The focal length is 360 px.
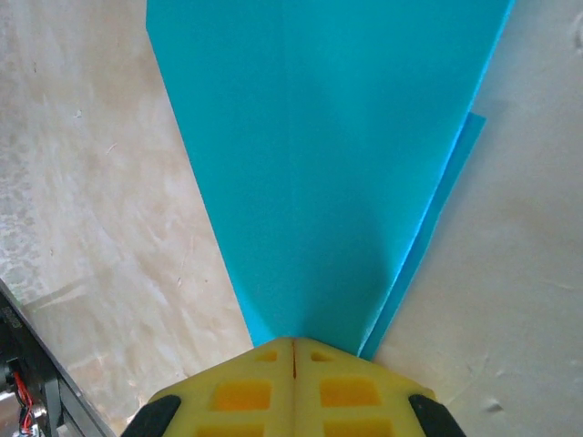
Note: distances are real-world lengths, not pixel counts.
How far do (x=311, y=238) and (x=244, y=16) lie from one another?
0.06 meters

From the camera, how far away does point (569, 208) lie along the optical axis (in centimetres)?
5.3

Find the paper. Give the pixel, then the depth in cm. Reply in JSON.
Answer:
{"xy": [318, 164], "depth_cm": 7.9}

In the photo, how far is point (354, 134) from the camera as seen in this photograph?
0.234 ft

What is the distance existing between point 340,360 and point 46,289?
248 millimetres

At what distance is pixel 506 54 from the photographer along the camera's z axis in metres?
0.05

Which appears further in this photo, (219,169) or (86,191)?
(86,191)

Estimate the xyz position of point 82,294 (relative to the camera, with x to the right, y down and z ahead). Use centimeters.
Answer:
(-11.7, 4.0, 19.9)

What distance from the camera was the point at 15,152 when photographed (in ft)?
0.79

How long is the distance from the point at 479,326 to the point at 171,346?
116mm

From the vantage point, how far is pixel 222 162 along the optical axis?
10.1 cm

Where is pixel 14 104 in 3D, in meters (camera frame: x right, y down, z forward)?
(-0.173, -0.074, 0.221)

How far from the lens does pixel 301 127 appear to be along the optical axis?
0.264ft

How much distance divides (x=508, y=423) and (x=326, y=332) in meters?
0.04

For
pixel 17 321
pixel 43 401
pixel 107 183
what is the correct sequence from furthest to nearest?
pixel 17 321 > pixel 43 401 > pixel 107 183

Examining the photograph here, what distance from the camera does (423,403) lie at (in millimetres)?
61

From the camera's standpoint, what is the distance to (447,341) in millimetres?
68
